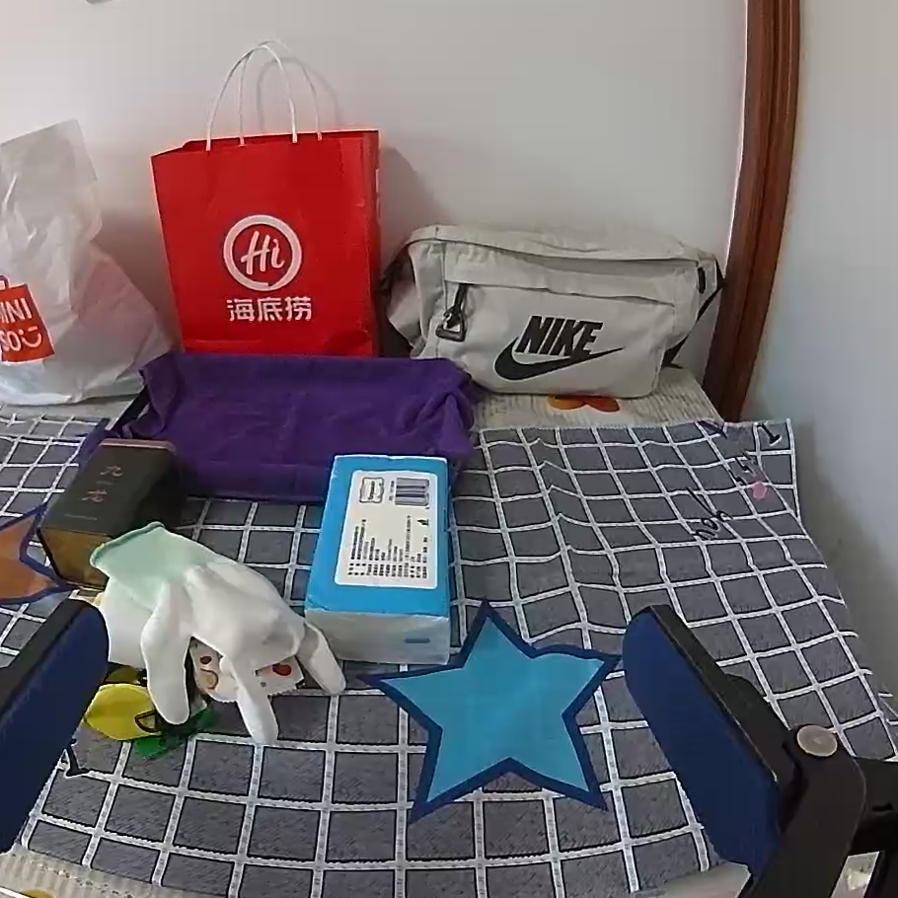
Operator: Which one is physically more compact, the blue tissue pack or the white Miniso bag at x=55, y=319?
1. the blue tissue pack
2. the white Miniso bag
Robot: 1
Operator: To reach the blue tissue pack in this image, which way should the grey Nike bag at x=592, y=310 go vertically?
1. down
2. up
Robot: 1
Operator: In this photo, which way must the blue tissue pack travel vertically to reach the white Miniso bag at x=55, y=319: up or down?
1. down
2. up
Robot: 2
Operator: To get to the blue tissue pack, must the grey Nike bag at x=592, y=310 move right or left in the picture?
1. left
2. right
Robot: 1
Operator: To put the blue tissue pack where the white Miniso bag at x=55, y=319 is, should it go right or left in the photo?
1. right
2. left
Robot: 2
